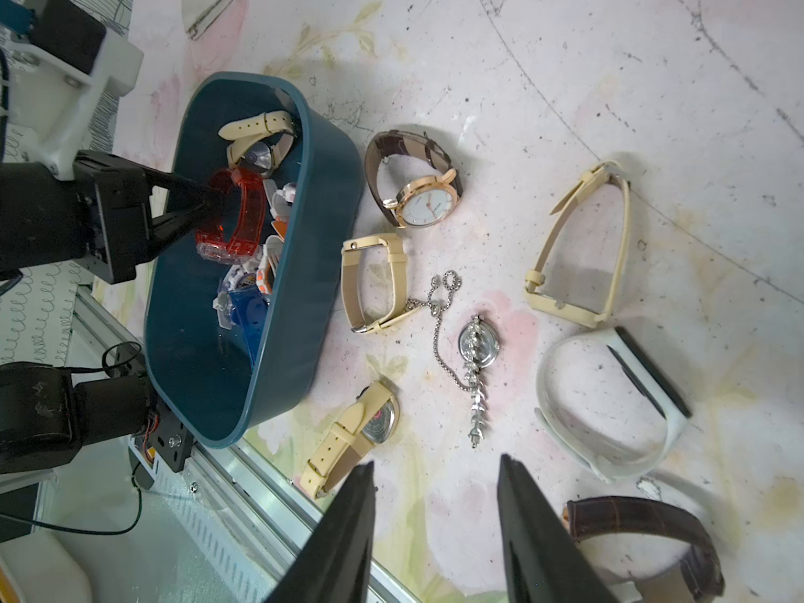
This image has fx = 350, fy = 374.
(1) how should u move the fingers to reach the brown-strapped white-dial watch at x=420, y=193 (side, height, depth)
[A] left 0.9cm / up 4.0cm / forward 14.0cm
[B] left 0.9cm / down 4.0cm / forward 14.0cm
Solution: [A] left 0.9cm / up 4.0cm / forward 14.0cm
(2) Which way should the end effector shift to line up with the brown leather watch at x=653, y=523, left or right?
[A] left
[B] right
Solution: [B] right
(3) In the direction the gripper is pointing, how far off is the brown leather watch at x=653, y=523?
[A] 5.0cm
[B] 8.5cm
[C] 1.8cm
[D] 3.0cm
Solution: [D] 3.0cm
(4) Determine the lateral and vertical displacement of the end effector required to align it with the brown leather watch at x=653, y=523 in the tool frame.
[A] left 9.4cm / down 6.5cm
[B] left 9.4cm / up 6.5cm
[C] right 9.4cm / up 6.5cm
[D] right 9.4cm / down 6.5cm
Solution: [D] right 9.4cm / down 6.5cm
